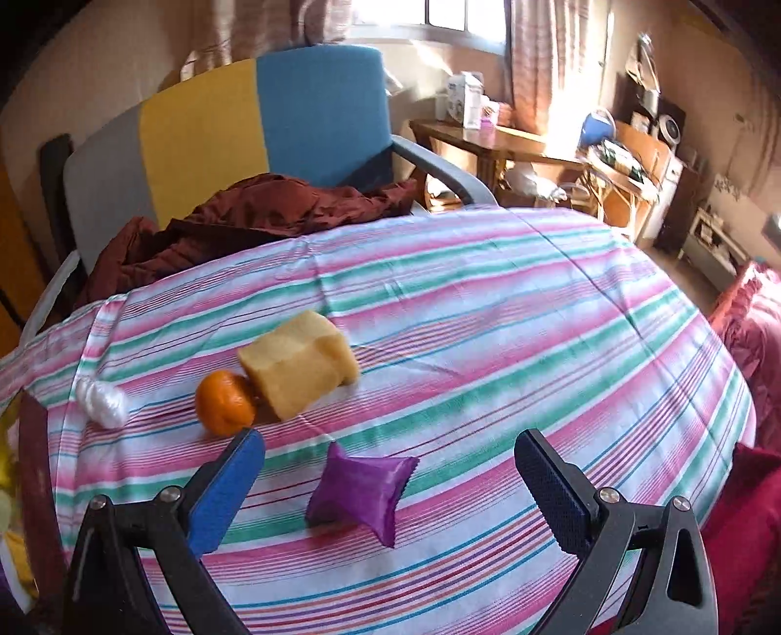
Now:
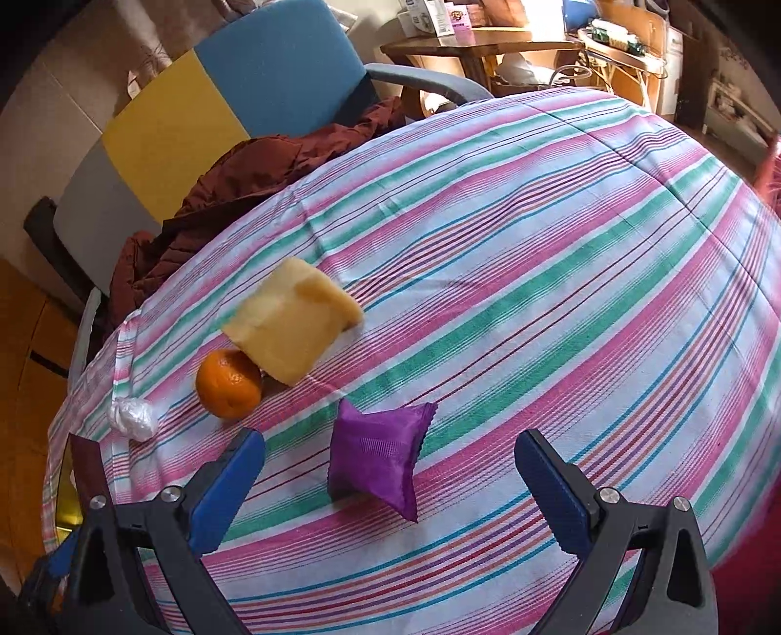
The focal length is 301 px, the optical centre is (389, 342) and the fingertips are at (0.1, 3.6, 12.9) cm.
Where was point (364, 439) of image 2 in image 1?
[356, 475]
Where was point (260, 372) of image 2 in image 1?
[256, 401]
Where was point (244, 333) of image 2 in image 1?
[266, 364]
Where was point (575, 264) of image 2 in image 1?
[536, 371]
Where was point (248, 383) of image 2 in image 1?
[247, 407]
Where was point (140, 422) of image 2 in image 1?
[113, 409]
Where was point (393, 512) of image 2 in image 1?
[364, 542]
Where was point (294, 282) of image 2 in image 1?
[317, 333]
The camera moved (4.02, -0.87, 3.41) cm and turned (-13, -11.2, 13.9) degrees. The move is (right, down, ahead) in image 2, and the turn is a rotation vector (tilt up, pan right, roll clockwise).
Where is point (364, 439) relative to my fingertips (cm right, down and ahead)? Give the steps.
In image 1: (356, 475)
Lens distortion: small
Corrected for the turn = (356, 475) rotated by (13, 11.2, -13.9) degrees = (438, 397)
Parallax in x = 438 - 364 = 74 px
Pixels from centre = 438 - 389 = 49 px
Depth = (focal length * move right - pixels from centre * move ahead) / parallax = (301 * 4.02 - 49 * 3.41) / 74 = (1210.02 - 167.09) / 74 = 1042.93 / 74 = 14.1 cm
Right of the camera: about -1.2 cm
Down from the camera: about 4.7 cm
Offset = (right, down, depth) - fingertips = (-1.2, 4.7, 14.1) - (0.1, 3.6, 12.9) = (-1.3, 1.1, 1.2) cm
Between the fingers? maybe
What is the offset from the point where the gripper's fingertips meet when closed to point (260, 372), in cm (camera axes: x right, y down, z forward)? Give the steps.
In image 1: (256, 401)
Lens distortion: small
Corrected for the turn = (256, 401) rotated by (13, 11.2, -13.9) degrees = (332, 352)
Parallax in x = 332 - 260 = 72 px
Pixels from centre = 332 - 389 = -57 px
Depth = (focal length * move right - pixels from centre * move ahead) / parallax = (301 * 4.02 - (-57) * 3.41) / 72 = (1210.02 - (-194.37)) / 72 = 1404.39 / 72 = 19.5 cm
Right of the camera: about -8.9 cm
Down from the camera: about 2.1 cm
Offset = (right, down, depth) - fingertips = (-8.9, 2.1, 19.5) - (0.1, 3.6, 12.9) = (-9.0, -1.5, 6.6) cm
Between the fingers? no
